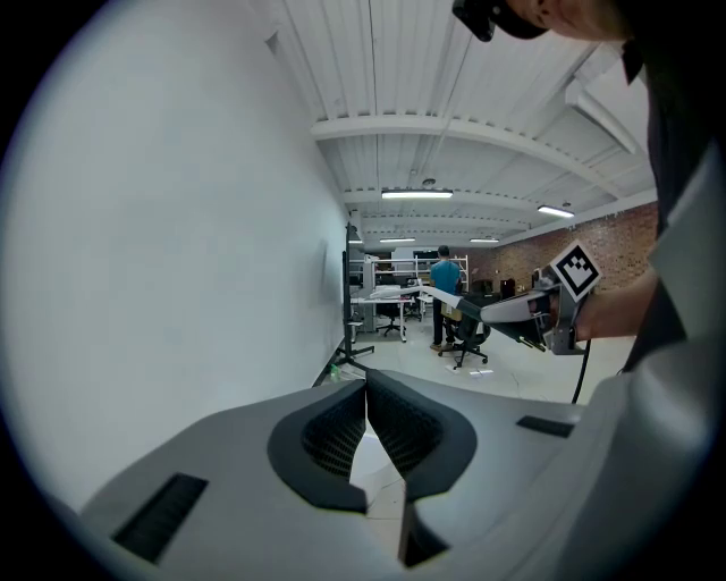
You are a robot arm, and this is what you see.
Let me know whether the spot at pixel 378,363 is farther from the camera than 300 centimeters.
no
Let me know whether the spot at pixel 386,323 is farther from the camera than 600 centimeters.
no
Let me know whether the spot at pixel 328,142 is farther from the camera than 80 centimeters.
yes
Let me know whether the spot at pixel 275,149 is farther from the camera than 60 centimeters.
yes
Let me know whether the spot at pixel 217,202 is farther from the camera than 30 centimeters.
yes
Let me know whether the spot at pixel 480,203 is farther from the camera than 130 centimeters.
yes
